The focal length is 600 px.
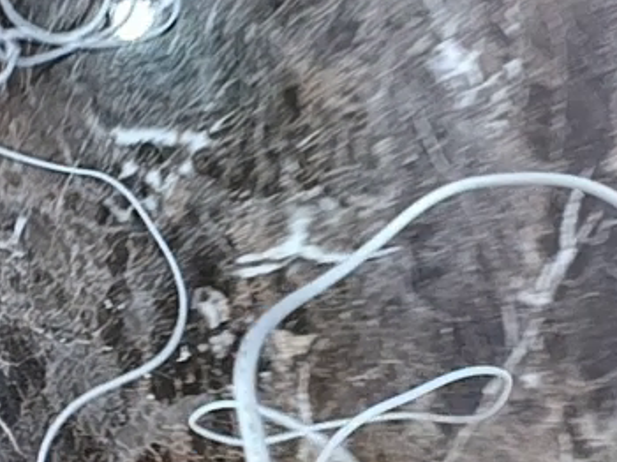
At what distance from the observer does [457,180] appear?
273mm

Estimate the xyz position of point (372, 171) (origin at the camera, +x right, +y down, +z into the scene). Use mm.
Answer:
(28, -25, 260)

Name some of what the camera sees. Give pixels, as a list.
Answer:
- white cable (328, 284)

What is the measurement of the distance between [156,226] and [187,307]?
34 millimetres

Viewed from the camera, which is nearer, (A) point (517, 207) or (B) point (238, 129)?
(B) point (238, 129)

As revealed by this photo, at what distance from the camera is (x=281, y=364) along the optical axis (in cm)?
24.4

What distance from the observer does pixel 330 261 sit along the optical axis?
252 mm

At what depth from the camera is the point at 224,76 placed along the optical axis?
0.242 meters

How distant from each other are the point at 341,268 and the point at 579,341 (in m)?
0.140

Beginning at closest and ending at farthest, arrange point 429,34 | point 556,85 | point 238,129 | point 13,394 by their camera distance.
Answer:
point 13,394, point 238,129, point 429,34, point 556,85

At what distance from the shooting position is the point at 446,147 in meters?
0.272

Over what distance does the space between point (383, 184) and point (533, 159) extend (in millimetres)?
86

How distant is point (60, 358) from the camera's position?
217mm

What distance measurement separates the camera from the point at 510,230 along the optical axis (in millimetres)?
281

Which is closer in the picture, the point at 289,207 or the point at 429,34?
the point at 289,207

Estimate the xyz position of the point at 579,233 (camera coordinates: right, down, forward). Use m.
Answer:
(0.141, 0.003, 0.295)

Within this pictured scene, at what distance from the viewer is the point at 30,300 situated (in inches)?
8.45

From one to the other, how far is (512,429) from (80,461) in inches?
7.85
